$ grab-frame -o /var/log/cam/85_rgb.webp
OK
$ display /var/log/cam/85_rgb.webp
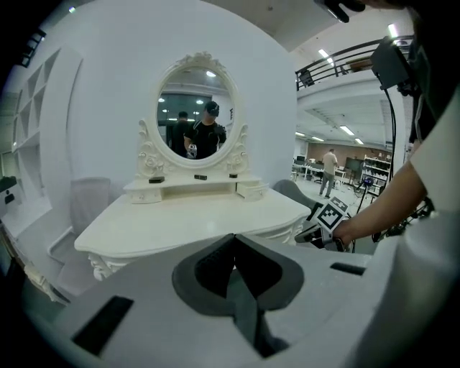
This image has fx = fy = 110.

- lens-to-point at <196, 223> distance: 14.3 in
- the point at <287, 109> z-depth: 29.4 in
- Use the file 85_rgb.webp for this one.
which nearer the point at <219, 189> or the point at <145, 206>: The point at <145, 206>
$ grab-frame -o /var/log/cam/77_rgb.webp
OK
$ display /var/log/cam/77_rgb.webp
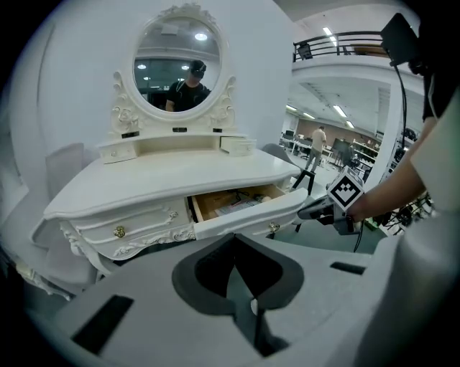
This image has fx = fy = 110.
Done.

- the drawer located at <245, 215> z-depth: 9.4 in
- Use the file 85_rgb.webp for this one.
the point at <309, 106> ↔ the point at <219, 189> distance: 132.9 in
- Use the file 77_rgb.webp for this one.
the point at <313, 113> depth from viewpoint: 152.5 in
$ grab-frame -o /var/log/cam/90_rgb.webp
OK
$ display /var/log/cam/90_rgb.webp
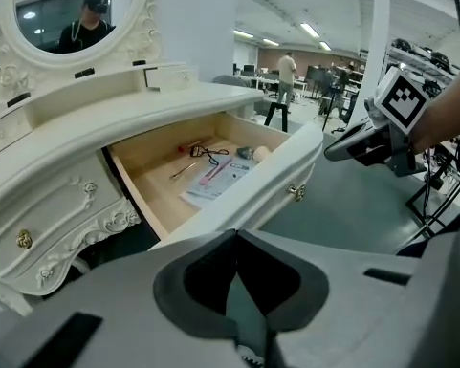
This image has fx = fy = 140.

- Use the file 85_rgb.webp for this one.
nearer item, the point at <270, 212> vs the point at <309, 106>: The point at <270, 212>
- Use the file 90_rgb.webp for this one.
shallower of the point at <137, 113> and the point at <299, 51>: The point at <137, 113>
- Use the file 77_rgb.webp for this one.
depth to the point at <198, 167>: 13.9 in
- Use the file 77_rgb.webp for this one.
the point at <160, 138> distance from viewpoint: 17.6 in
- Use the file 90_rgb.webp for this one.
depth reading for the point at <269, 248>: 3.3 in
